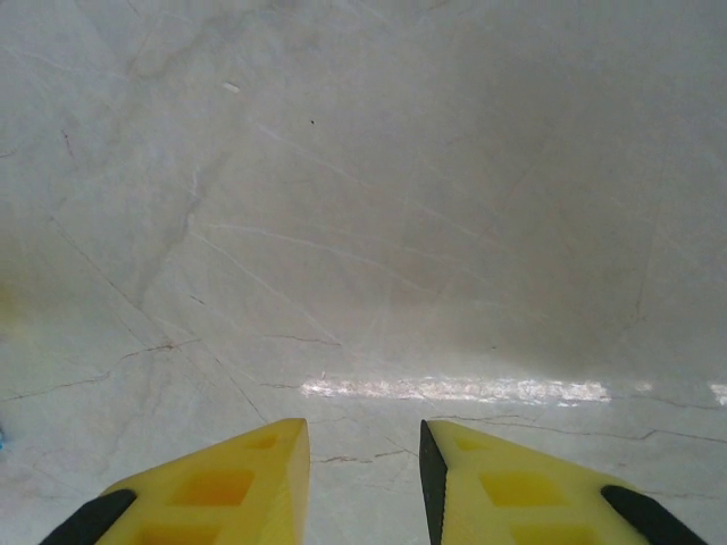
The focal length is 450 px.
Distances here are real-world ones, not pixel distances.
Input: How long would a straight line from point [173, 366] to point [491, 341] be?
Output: I'd say 10.4 cm.
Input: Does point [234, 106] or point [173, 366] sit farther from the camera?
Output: Point [173, 366] is the farther one.
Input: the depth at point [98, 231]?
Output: Approximately 14.2 cm.
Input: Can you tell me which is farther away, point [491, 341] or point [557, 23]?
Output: Point [491, 341], by depth.
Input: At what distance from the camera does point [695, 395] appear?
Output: Around 9.6 cm.
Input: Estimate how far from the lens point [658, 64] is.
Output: I'd estimate 8.0 cm.
